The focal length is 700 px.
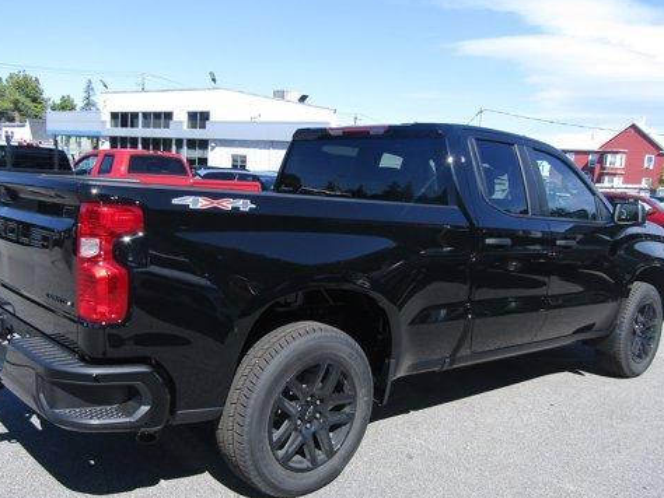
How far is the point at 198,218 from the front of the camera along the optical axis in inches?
119

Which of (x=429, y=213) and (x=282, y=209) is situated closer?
(x=282, y=209)

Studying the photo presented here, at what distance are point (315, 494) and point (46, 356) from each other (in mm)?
1532

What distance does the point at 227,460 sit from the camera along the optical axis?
3376mm

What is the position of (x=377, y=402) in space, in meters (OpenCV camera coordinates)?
(0.27, 0.90, 4.11)

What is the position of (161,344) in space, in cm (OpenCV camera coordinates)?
(-73, 41, 297)

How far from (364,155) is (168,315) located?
2.24m

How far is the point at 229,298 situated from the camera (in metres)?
3.13

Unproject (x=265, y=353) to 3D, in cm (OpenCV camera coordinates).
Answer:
(-32, 50, 333)

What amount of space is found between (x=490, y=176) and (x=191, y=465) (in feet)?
8.57

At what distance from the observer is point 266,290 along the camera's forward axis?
3255 mm

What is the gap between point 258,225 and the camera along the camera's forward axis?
10.6 ft

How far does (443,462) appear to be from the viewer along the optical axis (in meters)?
4.09

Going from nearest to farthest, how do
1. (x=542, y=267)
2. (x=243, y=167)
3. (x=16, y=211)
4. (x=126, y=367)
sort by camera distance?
(x=126, y=367) < (x=16, y=211) < (x=542, y=267) < (x=243, y=167)

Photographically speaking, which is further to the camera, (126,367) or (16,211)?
(16,211)

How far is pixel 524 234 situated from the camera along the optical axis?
4.72 m

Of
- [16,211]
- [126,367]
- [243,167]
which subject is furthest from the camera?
[243,167]

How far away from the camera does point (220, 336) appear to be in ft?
10.3

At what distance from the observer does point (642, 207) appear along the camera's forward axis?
230 inches

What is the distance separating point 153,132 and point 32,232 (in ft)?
199

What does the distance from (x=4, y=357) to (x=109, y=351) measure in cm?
82

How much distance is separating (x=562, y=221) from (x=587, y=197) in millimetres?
609
